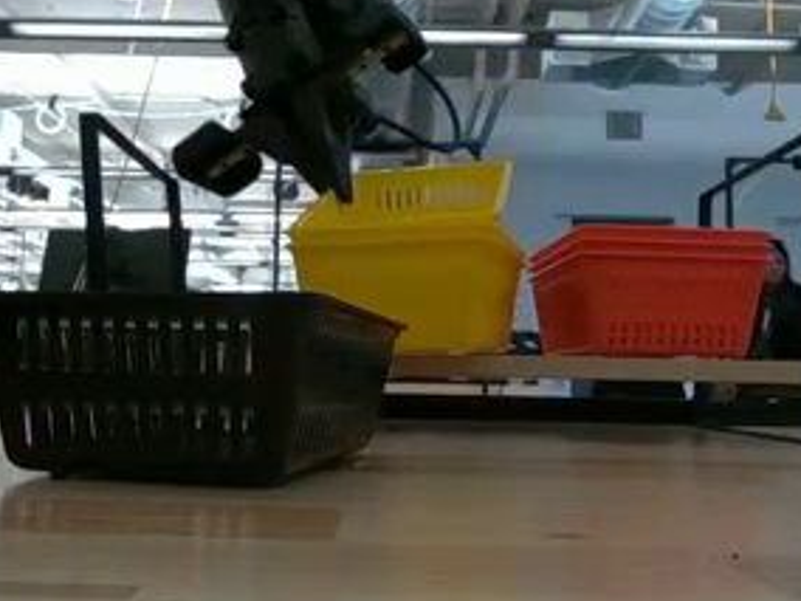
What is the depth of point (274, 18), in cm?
61.9
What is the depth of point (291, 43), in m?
0.599
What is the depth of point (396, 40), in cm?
59.4
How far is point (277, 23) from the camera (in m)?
0.618
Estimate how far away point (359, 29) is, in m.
0.571
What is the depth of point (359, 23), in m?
0.572
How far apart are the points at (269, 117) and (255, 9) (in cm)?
8.5
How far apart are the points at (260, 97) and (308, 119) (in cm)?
5.4
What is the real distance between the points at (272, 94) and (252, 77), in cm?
2.2
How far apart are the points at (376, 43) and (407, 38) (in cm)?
2.2
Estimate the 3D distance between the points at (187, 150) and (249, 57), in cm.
7.5
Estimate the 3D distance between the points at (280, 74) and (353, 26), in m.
0.064
